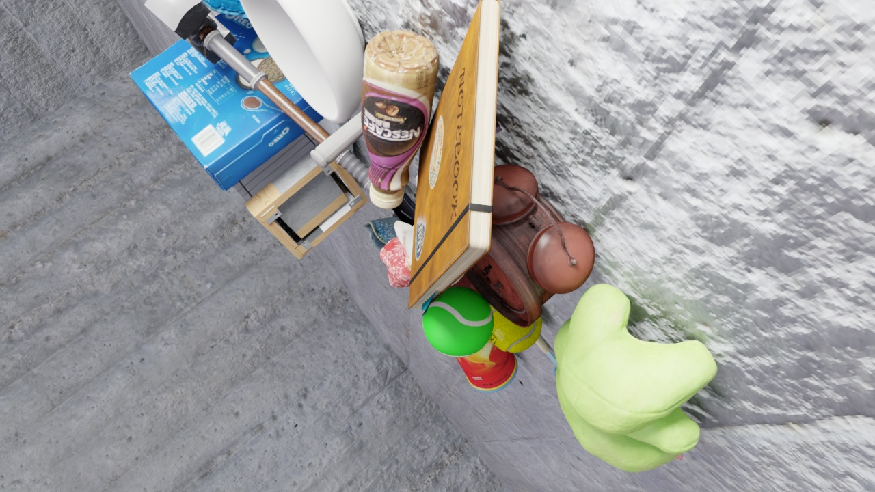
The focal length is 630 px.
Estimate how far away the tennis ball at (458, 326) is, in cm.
57.6
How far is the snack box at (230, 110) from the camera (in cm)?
83.6
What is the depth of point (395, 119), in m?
0.517
